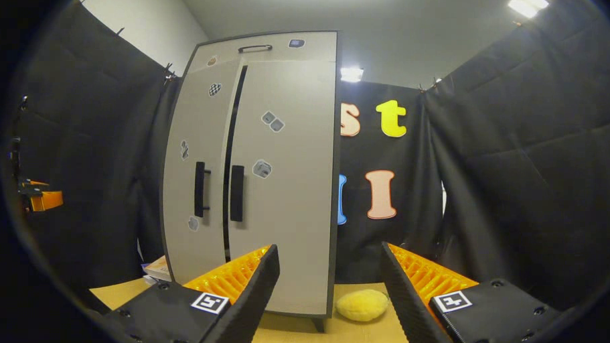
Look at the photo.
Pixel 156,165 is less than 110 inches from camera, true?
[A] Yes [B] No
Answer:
[A] Yes
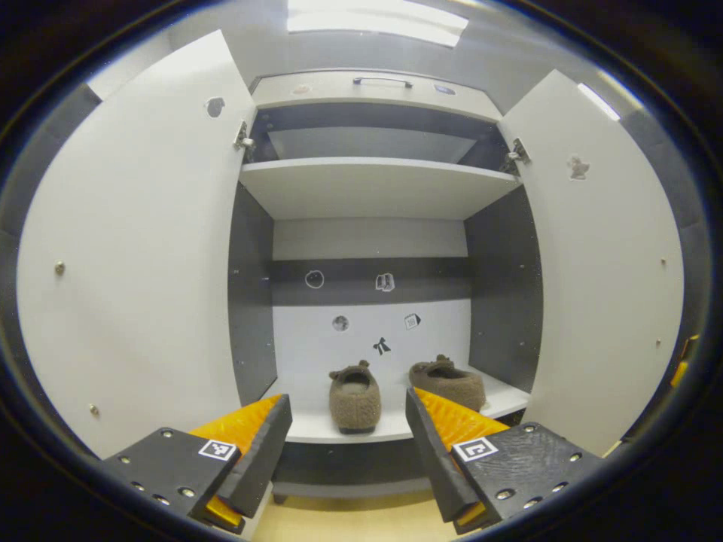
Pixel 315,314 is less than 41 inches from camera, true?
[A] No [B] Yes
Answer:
[B] Yes
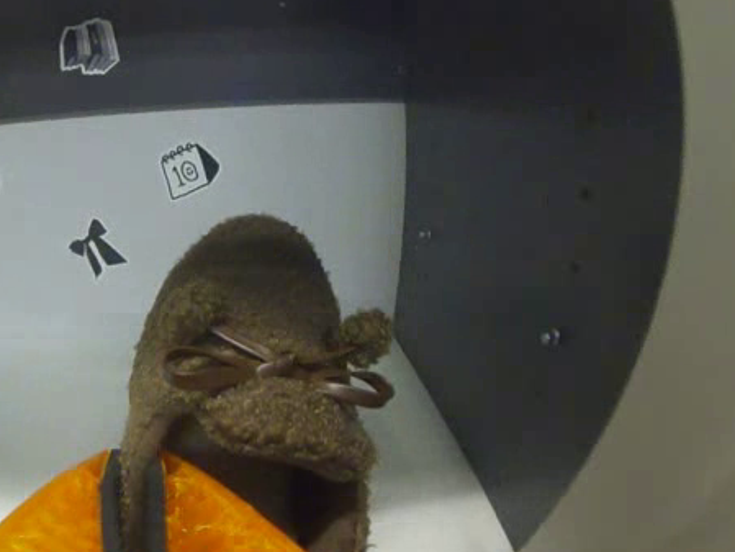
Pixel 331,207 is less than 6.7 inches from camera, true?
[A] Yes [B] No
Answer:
[B] No
